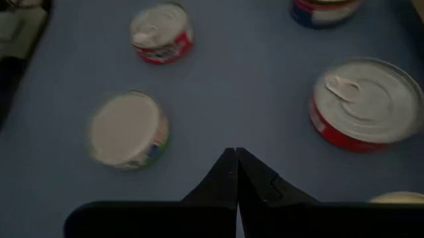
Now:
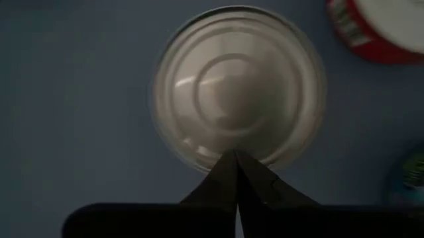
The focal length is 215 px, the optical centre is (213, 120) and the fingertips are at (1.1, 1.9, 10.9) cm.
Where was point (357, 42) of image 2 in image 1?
[320, 129]
